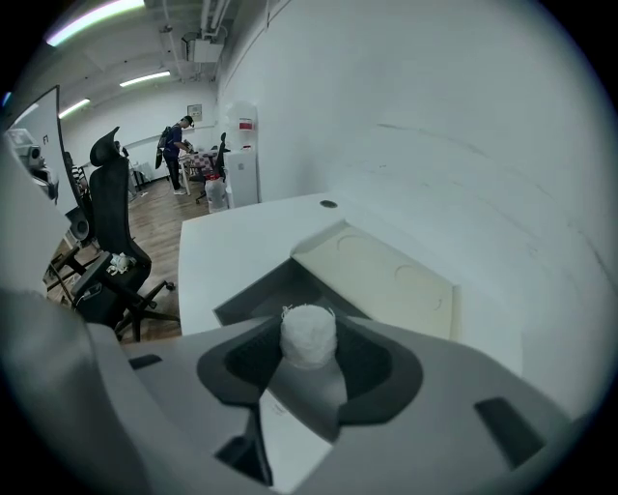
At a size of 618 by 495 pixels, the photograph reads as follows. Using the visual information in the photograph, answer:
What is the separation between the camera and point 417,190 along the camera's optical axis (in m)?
0.342

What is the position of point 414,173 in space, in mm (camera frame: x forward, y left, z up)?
(333, -296, 202)

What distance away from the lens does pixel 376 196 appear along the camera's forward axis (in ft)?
1.506

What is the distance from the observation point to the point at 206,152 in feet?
6.737

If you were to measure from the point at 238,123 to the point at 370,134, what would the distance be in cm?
123.1

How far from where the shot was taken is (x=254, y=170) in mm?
1305

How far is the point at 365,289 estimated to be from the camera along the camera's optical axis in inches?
6.35

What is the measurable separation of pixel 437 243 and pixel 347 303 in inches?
14.48

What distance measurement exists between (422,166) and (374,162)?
0.520ft

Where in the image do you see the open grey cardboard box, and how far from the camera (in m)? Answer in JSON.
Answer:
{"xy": [386, 266], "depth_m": 0.191}

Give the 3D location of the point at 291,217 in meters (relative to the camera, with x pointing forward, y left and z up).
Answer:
(0.414, 0.052, 0.082)

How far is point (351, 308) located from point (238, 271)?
0.651 ft

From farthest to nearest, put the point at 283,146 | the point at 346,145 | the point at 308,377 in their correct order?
the point at 283,146
the point at 346,145
the point at 308,377

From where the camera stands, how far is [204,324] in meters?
0.162

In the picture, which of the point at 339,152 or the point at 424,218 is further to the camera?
the point at 339,152

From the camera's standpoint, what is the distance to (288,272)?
20.7cm

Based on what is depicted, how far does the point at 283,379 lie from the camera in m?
0.125

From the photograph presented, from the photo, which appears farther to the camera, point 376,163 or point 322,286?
point 376,163

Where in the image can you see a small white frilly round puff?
(307,332)
